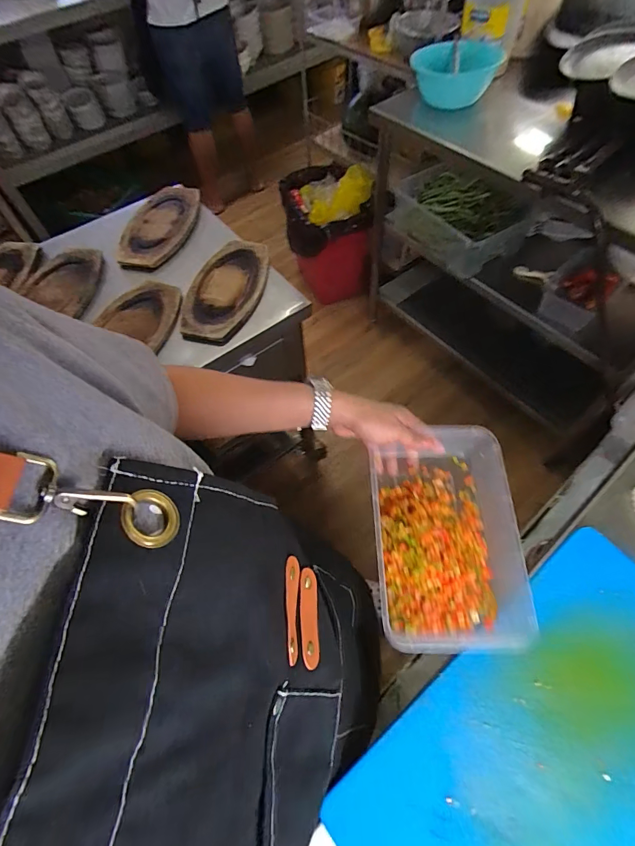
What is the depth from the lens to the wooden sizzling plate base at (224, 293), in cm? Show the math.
Edge pixels: (252, 242), (199, 342)
Physical span across the line of sight ≈ 25.0 cm
Apparent span = sqrt((252 - 199)^2 + (342 - 242)^2) = 113 px
Focal length ≈ 400 px
Distance = focal length * physical span / apparent span = 400 * 25.0 / 113 = 88.5 cm
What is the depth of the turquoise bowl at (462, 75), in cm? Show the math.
Edge pixels: (409, 58), (504, 58)
Physical span across the line of sight ≈ 26.8 cm
Apparent span = 504 - 409 = 95 px
Distance = focal length * physical span / apparent span = 400 * 26.8 / 95 = 112.8 cm
